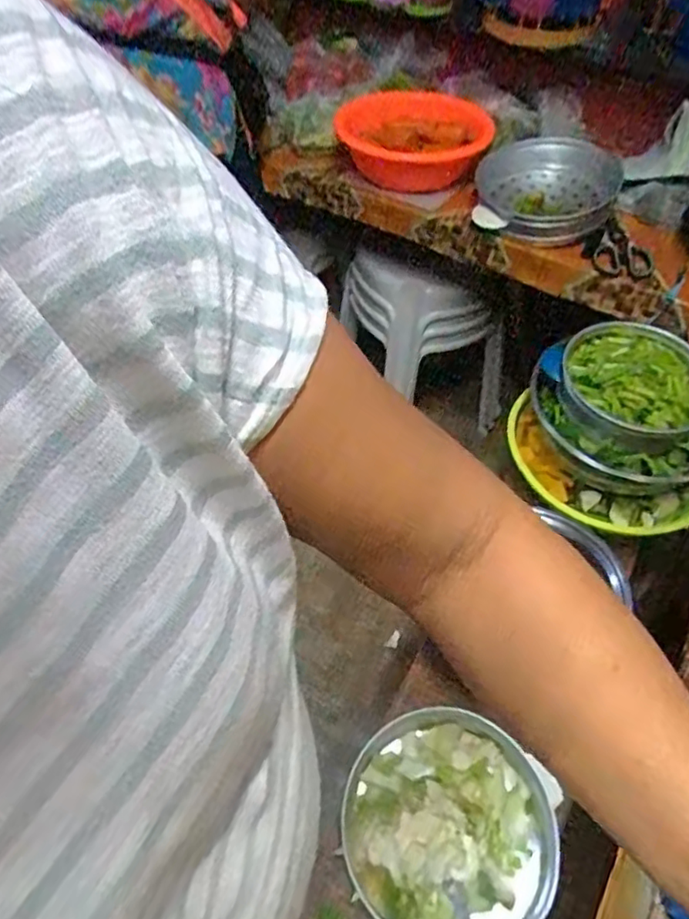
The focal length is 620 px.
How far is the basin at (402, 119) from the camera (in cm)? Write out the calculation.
Edge pixels: (334, 131), (495, 131)
True size ≈ 29.7 cm
Size in pixels = 495 - 334 = 161 px
Distance = focal length × true size / size in pixels = 620 × 29.7 / 161 = 114.4 cm
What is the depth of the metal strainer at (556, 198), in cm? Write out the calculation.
Edge pixels: (474, 181), (623, 181)
True size ≈ 25.7 cm
Size in pixels = 623 - 474 = 149 px
Distance = focal length × true size / size in pixels = 620 × 25.7 / 149 = 106.9 cm
